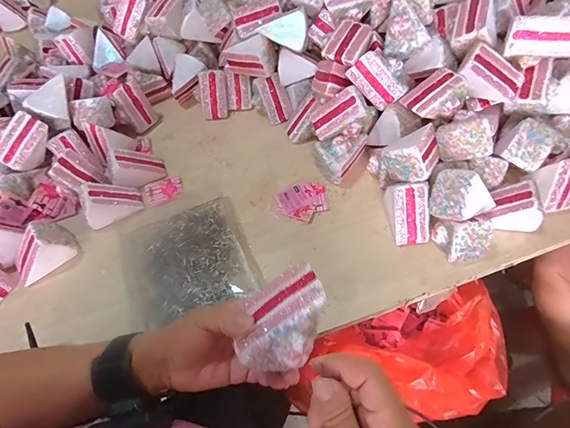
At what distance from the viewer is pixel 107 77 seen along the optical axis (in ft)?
2.382

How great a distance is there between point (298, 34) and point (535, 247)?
1.698ft

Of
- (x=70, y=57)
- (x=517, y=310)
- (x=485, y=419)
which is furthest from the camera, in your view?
(x=517, y=310)

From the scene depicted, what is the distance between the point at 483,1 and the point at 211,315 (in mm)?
641

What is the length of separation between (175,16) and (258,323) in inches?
28.31

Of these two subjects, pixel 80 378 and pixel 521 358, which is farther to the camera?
pixel 521 358

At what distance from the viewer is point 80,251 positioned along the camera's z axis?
0.590 metres

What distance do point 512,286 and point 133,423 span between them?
4.850ft

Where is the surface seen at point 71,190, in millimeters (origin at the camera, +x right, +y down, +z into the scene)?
(-363, -40, 596)

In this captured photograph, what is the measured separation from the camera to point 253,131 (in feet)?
2.296

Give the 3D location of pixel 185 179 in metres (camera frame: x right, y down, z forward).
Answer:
(-0.185, -0.065, 0.647)

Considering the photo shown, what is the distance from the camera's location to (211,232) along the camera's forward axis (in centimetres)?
56.9

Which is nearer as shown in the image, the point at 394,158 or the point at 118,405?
the point at 118,405

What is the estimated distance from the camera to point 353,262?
531 mm

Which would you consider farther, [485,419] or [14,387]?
[485,419]

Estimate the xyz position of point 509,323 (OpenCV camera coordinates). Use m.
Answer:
(0.855, 0.415, 1.331)

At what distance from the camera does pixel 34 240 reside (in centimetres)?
53.2

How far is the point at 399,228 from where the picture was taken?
52.5cm

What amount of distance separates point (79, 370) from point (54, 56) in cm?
75.2

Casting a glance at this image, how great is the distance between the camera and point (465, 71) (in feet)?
1.757

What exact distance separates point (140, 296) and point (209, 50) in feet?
1.800

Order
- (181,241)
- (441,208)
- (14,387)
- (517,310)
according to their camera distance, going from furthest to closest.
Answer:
(517,310)
(181,241)
(441,208)
(14,387)

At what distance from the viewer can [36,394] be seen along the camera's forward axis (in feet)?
1.037
